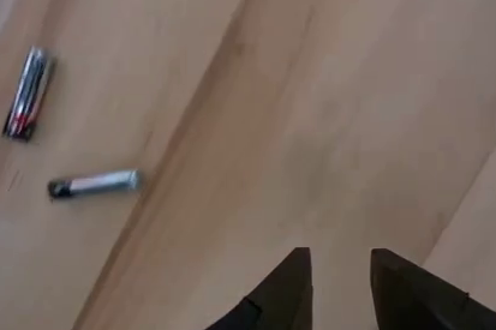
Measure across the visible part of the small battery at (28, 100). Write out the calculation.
Actual size ≈ 4.3 cm
Endpoints: (16, 138), (45, 49)
Size in pixels = sqrt((45 - 16)^2 + (138 - 49)^2) = 94 px
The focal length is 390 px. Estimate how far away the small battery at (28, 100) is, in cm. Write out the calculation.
Distance from the camera = focal length * actual size / size in pixels = 390 * 4.3 / 94 = 17.8 cm
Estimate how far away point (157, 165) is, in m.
0.187
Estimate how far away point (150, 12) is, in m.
0.179
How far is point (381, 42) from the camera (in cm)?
18.1
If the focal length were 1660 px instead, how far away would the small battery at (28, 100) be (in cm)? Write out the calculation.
Distance from the camera = focal length * actual size / size in pixels = 1660 * 4.3 / 94 = 75.9 cm
